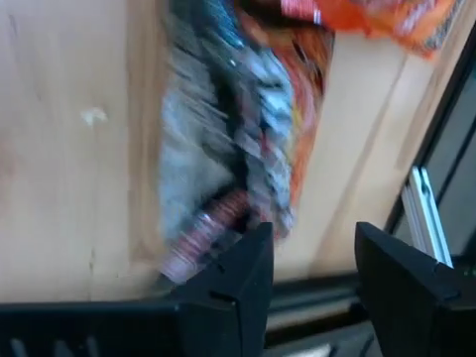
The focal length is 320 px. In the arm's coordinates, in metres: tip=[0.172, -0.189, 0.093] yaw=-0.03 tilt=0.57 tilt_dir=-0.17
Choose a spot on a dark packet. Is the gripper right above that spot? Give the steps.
Dark packet: at (233, 149)
Where the gripper would land: (216, 160)
Gap right in the picture: about 0.008 m
Gap up in the picture: about 0.007 m
Picture right, in the arm's axes = (cos(yaw), sin(yaw)) = (cos(-0.03), sin(-0.03)) = (1.000, -0.030)
Picture up, in the arm's axes = (-sin(yaw), cos(yaw)) = (0.030, 1.000)
Move = gap right * picture right + gap up * picture up = 0.008 * (1.000, -0.030) + 0.007 * (0.030, 1.000) = (0.008, 0.007) m
New position = tip + move = (0.172, -0.189) + (0.008, 0.007) = (0.180, -0.182) m
Distance to move = sqrt(0.008^2 + 0.007^2) = 0.011 m
Lined up (within 0.02 m)? 0.011 < 0.02, so yes
